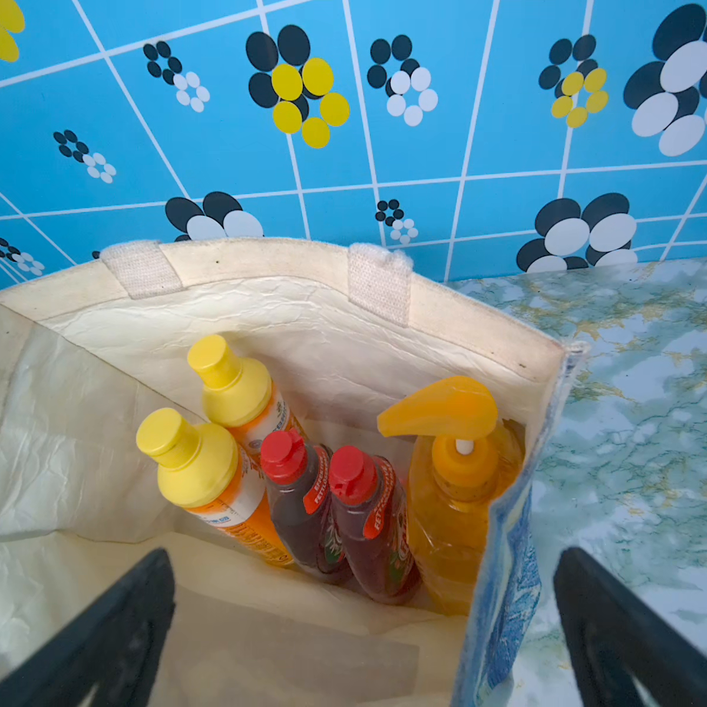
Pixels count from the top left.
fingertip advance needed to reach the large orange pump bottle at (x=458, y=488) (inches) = 3.7
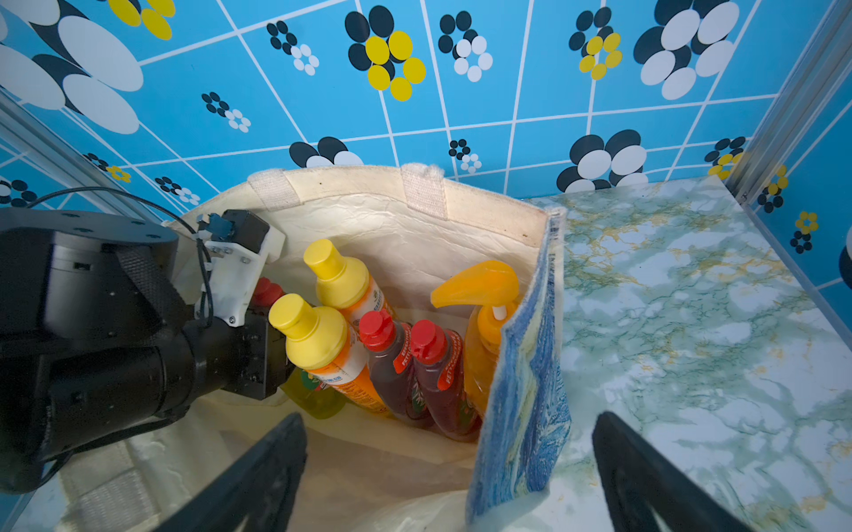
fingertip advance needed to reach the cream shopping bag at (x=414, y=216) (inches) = 6.5
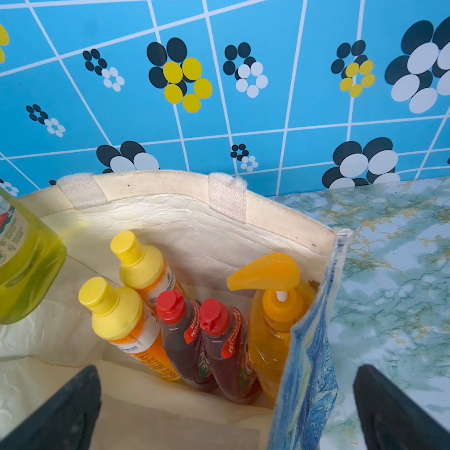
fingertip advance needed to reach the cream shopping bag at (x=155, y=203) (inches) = 7.7
